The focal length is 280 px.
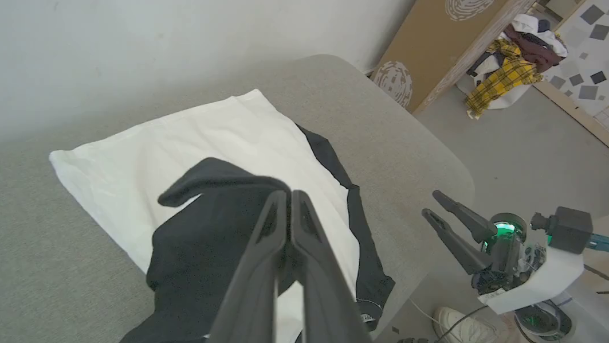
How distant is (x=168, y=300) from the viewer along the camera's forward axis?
302mm

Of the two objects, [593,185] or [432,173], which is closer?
[432,173]

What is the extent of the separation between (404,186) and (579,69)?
1.853 m

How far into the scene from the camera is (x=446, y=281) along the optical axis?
0.834 metres

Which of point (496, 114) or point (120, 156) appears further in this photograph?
point (496, 114)

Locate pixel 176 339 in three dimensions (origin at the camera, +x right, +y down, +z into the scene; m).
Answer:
(-0.126, 0.165, 0.278)

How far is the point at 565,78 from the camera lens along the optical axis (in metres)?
1.630

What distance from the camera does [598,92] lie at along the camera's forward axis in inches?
60.56

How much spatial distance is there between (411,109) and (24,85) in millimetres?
1161

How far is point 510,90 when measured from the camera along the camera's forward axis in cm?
131.4

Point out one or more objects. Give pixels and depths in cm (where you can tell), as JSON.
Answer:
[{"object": "cardboard panel", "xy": [450, 22], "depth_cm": 90.0}, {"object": "white cloth", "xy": [186, 142], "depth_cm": 43.0}, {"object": "black sleeve", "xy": [203, 228]}, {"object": "shoe", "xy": [467, 331]}]

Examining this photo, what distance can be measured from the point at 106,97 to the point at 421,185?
2.139 feet

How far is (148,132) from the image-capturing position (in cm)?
42.3

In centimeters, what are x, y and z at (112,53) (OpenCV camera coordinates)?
(-35.8, -21.9, 49.9)

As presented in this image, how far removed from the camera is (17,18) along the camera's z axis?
368mm

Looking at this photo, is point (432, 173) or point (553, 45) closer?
point (432, 173)

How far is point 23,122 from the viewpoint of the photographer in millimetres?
483

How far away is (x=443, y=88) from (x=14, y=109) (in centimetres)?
135.8
